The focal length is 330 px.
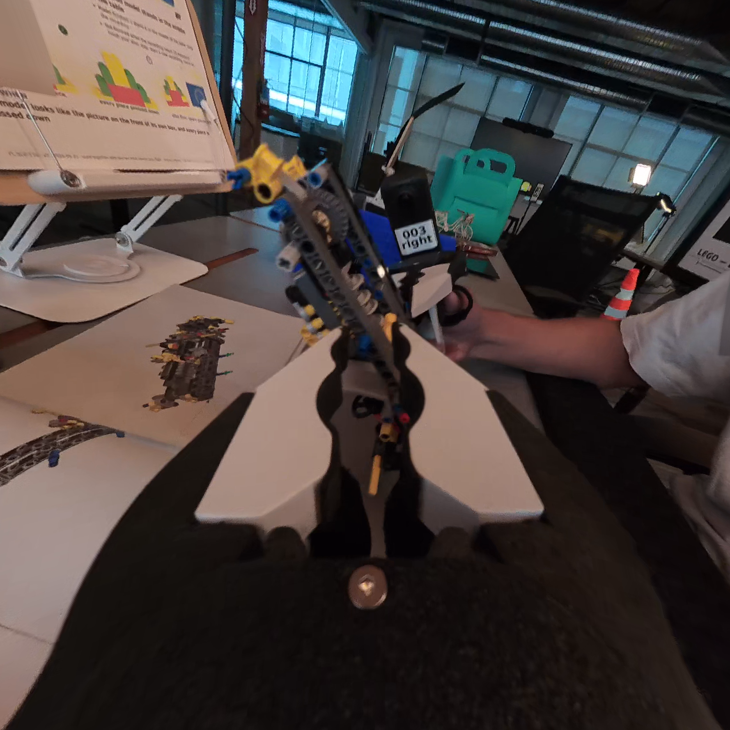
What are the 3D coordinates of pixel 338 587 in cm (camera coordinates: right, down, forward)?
(-0.4, 3.3, 5.1)

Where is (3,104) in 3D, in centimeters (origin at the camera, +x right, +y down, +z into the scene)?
(-25.5, -18.5, 23.7)

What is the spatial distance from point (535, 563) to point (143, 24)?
0.540 metres

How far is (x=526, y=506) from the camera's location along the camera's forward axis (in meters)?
0.065

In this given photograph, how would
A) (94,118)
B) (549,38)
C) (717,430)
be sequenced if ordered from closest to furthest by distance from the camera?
(94,118) → (717,430) → (549,38)

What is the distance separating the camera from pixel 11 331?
30.1cm

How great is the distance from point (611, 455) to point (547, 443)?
32.6 cm

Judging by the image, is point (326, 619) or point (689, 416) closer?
point (326, 619)

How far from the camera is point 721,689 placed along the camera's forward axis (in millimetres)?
177

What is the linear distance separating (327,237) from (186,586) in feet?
0.417

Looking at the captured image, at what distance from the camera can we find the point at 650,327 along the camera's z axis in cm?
38.0

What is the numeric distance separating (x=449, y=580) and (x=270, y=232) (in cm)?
80.6

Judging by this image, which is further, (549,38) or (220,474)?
(549,38)

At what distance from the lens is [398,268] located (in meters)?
0.311

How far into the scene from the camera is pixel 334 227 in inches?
5.68

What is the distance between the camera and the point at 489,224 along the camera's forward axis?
1314 millimetres

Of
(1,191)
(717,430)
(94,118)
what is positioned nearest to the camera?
(1,191)

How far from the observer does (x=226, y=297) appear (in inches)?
17.68

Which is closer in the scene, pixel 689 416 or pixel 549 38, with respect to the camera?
pixel 689 416

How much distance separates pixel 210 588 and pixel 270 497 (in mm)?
18

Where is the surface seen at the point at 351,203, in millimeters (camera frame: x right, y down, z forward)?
(-6, -75, 151)

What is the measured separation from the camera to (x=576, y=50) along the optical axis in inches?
166.11

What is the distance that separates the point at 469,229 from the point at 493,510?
1368 millimetres
